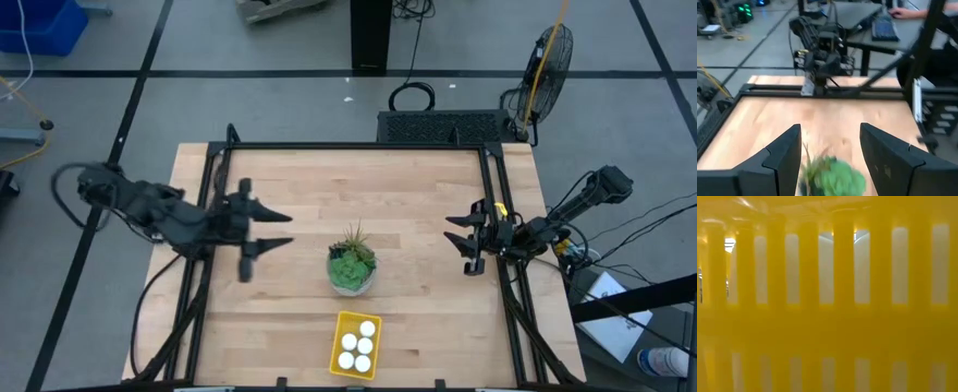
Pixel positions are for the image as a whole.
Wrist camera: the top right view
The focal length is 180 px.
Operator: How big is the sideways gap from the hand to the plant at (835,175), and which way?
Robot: 0.032 meters right
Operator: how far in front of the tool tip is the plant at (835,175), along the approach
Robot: 0.176 meters
